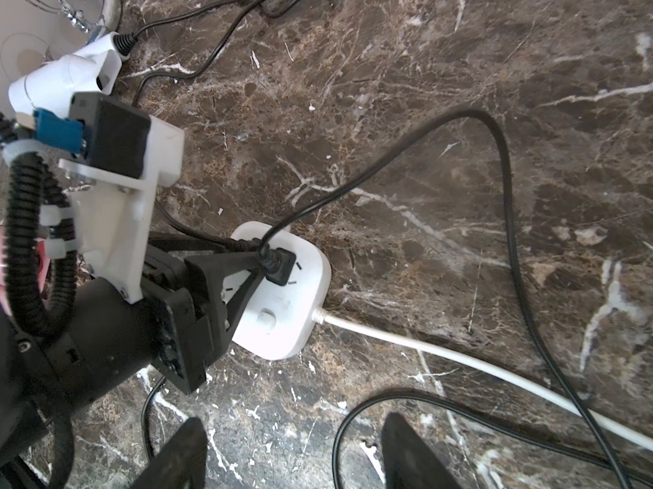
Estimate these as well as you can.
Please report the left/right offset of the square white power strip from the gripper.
0.5 in to the left
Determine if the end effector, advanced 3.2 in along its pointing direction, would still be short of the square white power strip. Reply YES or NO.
YES
